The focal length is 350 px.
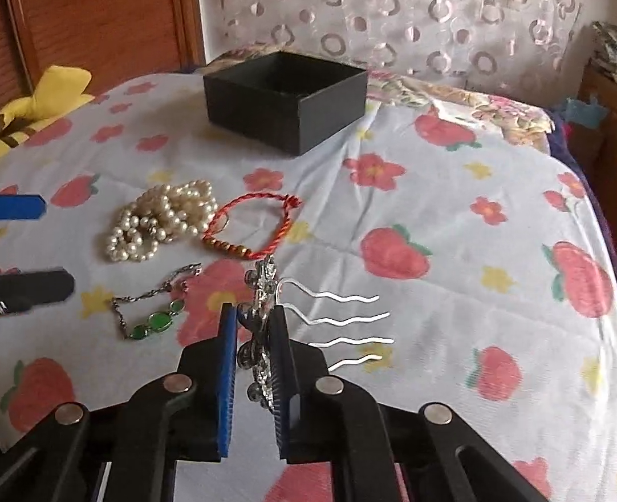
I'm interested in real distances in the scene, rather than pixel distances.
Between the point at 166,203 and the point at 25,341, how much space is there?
0.14 meters

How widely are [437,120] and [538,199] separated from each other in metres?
0.16

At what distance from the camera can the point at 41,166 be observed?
0.30 meters

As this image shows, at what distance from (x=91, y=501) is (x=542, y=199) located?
1.257ft

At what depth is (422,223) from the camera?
0.26m

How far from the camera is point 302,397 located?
0.08 m

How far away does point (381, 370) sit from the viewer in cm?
17.5

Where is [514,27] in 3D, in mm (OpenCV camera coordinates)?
(1231, -1197, 1428)

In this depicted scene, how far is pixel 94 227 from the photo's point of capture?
0.777ft

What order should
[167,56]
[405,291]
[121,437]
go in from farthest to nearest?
[167,56]
[405,291]
[121,437]

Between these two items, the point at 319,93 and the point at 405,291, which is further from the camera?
the point at 319,93

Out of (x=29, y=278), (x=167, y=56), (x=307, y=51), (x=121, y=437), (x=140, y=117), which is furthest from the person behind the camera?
(x=307, y=51)

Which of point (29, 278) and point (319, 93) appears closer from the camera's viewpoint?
point (29, 278)

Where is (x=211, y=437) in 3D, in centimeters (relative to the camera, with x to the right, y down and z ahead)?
(-1.9, 4.1, 6.6)

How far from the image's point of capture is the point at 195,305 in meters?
0.20

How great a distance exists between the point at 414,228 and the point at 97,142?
1.124 feet

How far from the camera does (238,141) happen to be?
0.33 meters

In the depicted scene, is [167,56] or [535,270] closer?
[535,270]

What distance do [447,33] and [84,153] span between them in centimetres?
202.3

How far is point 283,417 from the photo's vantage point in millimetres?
74

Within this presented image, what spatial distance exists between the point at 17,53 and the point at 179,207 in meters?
0.88

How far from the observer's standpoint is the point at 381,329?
7.57 inches

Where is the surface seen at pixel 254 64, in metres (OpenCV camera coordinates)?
(-0.057, -0.217, 0.364)
